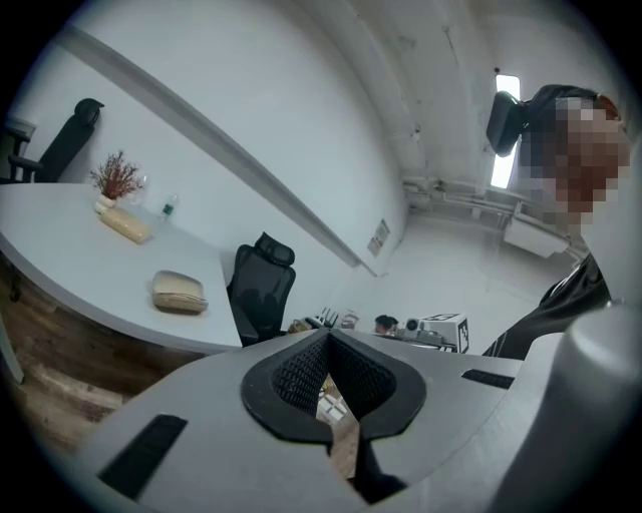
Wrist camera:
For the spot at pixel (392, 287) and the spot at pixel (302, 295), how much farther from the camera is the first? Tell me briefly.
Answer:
Roughly 2.3 feet.
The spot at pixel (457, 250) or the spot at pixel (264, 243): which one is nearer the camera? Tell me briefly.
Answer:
Should be the spot at pixel (264, 243).
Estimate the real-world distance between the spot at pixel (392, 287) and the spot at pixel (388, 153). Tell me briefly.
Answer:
roughly 7.1 feet
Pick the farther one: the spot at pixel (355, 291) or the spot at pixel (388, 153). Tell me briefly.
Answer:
That would be the spot at pixel (355, 291).
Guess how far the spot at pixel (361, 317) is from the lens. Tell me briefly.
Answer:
Depth: 8.6 feet.
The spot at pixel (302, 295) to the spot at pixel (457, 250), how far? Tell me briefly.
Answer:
It comes to 8.6 feet.
